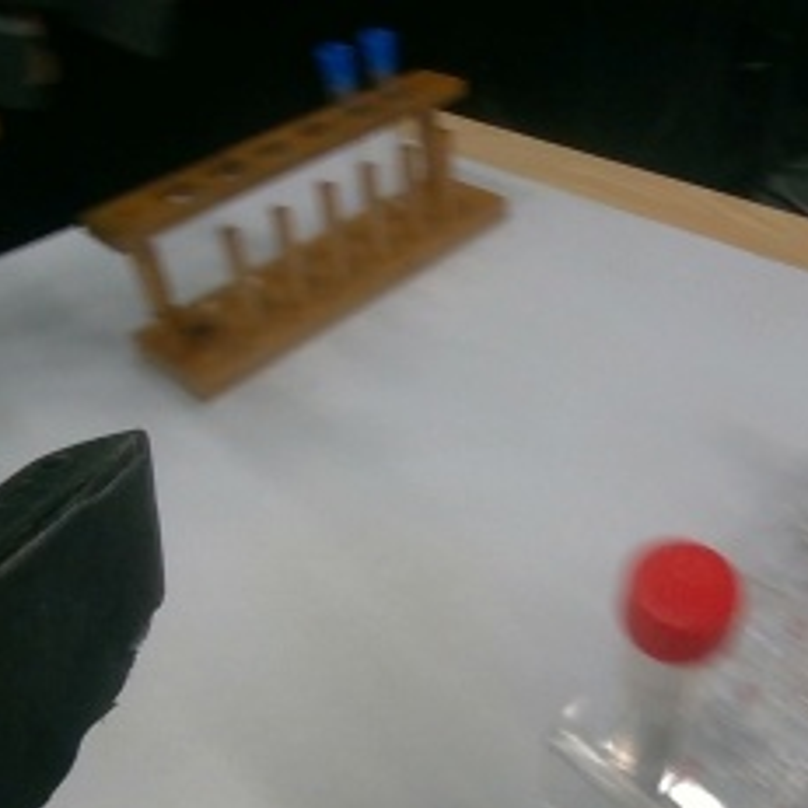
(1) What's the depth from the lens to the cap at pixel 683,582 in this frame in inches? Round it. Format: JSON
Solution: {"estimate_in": 5}
